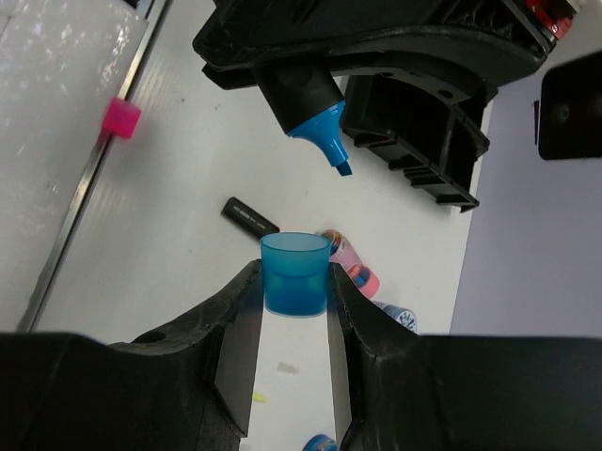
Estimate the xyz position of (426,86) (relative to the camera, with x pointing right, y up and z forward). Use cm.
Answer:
(5.7, 6.7, 18.0)

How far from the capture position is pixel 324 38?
0.431ft

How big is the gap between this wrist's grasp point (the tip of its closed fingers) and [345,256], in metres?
0.349

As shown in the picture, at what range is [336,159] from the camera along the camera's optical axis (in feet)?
0.489

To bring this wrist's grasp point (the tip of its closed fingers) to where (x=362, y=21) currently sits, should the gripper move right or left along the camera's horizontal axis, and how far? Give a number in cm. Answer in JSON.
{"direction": "right", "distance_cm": 2.5}

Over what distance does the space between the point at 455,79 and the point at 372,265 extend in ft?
1.479

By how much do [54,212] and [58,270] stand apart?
0.167 feet

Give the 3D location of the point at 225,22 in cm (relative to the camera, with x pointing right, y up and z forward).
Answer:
(-2.9, 7.0, 12.8)

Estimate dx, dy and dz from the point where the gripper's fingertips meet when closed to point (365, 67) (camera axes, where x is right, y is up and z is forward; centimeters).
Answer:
(3.0, 8.6, 1.0)

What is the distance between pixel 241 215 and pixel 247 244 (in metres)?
0.040

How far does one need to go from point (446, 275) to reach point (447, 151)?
28.0 centimetres

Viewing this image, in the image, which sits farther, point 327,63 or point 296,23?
point 327,63

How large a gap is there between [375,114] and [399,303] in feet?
1.058

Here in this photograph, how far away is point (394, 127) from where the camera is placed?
0.619 metres

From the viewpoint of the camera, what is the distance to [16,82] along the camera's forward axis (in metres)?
0.298

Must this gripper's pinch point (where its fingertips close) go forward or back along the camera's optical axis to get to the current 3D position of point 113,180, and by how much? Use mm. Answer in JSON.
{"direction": "forward", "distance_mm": 201}

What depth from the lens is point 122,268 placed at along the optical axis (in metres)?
0.356

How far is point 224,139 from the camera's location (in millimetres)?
423

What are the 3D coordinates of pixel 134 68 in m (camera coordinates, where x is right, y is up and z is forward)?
(-0.172, 0.152, 0.358)

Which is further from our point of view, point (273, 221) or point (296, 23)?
point (273, 221)

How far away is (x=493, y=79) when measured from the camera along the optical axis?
14.8 centimetres

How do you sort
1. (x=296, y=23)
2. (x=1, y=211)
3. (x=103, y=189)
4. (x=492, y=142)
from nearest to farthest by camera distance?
(x=296, y=23) → (x=1, y=211) → (x=103, y=189) → (x=492, y=142)

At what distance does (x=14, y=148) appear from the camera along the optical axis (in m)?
0.298

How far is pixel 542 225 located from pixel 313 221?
19.01 inches

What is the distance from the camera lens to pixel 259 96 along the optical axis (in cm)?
45.3

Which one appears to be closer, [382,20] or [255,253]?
[382,20]

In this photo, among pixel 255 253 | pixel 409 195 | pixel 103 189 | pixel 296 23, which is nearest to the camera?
pixel 296 23
